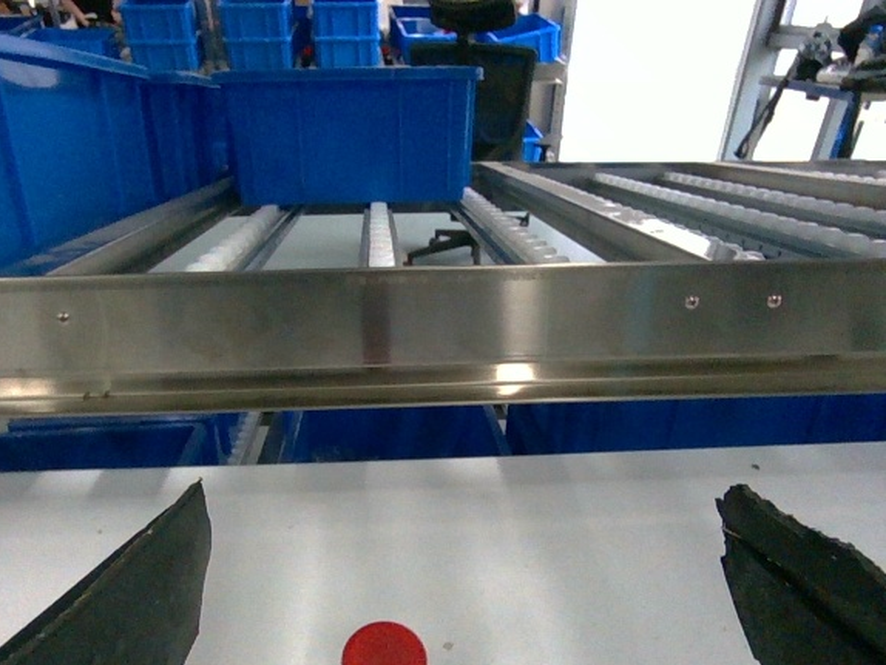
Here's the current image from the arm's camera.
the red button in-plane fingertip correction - Left: 1.7 cm; down: 17.6 cm.
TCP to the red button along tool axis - 9.8 cm.
